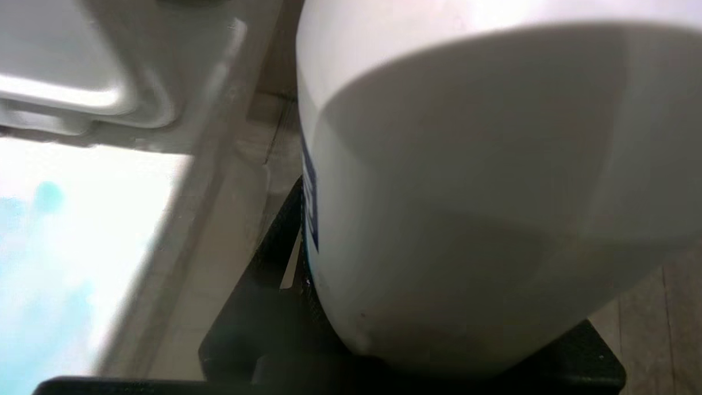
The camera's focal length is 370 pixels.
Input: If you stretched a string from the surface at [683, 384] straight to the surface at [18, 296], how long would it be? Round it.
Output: 81 centimetres
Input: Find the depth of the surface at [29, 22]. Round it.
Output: 12 centimetres
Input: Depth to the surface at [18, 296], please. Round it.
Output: 16 centimetres
